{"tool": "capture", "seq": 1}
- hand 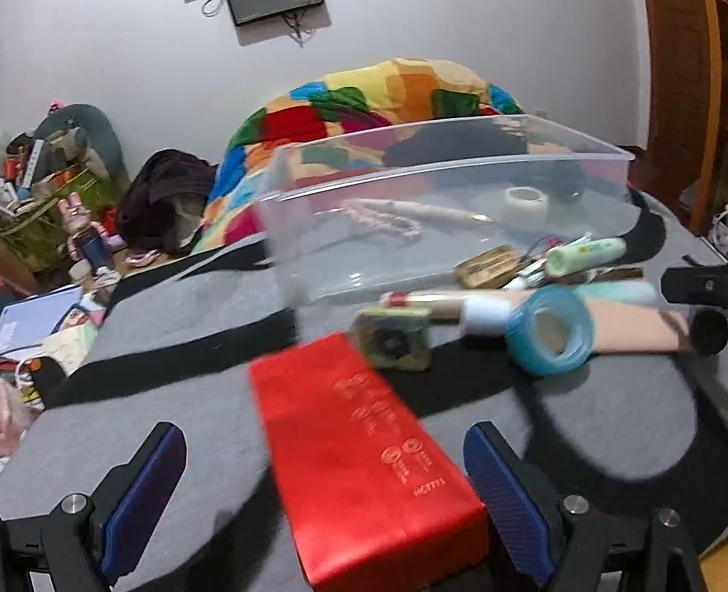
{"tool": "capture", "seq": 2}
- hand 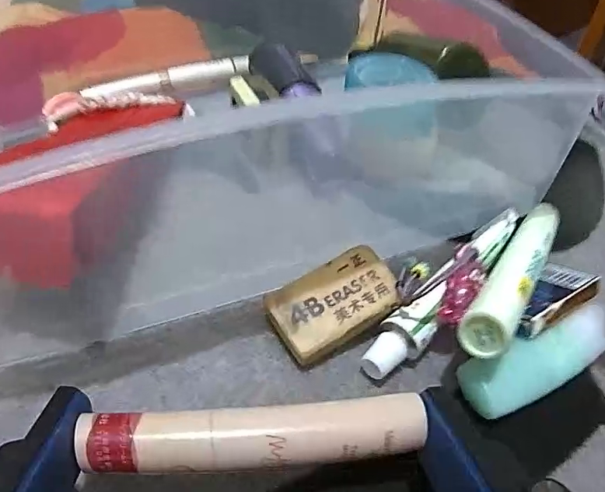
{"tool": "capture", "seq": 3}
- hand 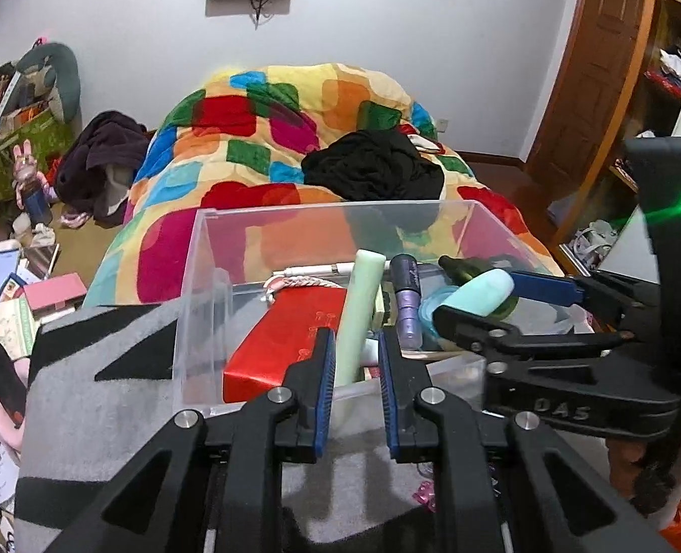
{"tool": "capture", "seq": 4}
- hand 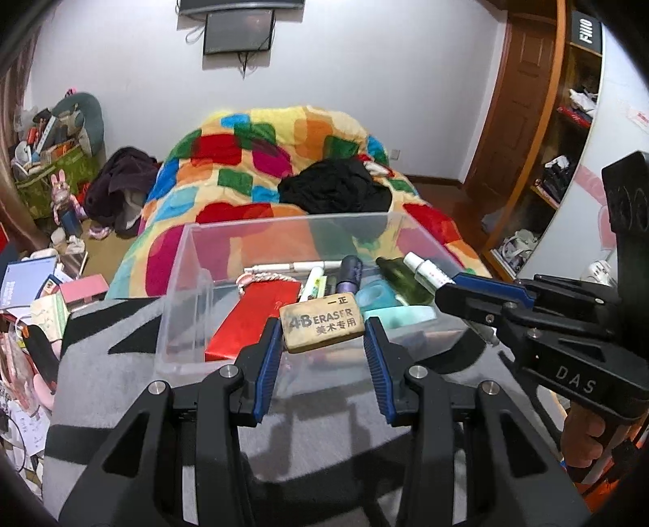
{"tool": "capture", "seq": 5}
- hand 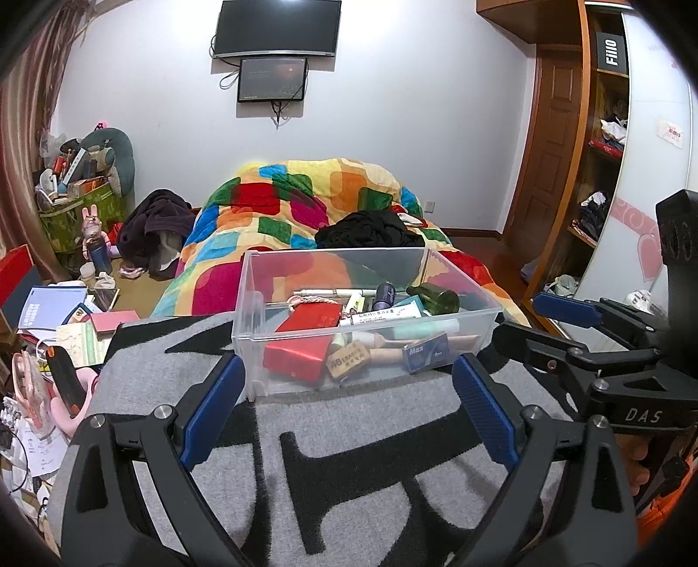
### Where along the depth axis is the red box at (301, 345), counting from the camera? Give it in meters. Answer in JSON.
{"result_m": 0.191}

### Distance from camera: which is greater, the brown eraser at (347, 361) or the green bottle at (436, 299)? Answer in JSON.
{"result": "green bottle"}

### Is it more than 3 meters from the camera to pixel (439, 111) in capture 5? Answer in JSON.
{"result": false}

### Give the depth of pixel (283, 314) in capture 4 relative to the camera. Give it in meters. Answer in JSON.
{"result_m": 0.118}

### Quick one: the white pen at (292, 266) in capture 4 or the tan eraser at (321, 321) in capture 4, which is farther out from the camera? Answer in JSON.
{"result": "white pen"}

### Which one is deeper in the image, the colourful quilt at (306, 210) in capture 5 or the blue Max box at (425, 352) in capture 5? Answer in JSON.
{"result": "colourful quilt"}

